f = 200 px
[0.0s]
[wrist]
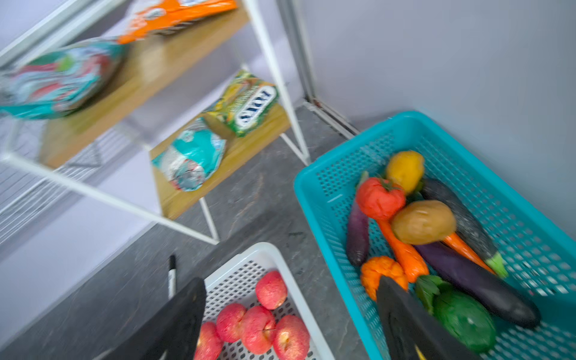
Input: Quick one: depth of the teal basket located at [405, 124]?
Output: 14.7 inches
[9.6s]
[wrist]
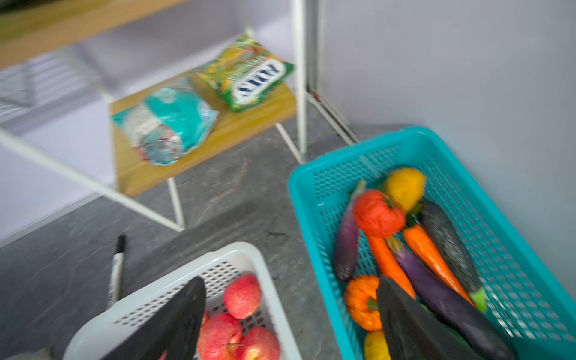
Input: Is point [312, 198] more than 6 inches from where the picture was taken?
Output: Yes
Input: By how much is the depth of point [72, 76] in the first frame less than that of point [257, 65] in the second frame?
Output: 4.6 inches
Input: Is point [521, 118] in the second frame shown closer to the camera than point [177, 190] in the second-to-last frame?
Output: Yes
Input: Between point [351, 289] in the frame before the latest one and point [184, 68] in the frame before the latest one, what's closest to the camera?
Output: Point [184, 68] in the frame before the latest one
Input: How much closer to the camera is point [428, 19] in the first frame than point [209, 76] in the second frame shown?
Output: 2.6 inches
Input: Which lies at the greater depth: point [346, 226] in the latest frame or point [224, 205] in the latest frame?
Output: Point [224, 205] in the latest frame
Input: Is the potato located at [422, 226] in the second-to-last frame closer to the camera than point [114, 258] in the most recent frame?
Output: Yes
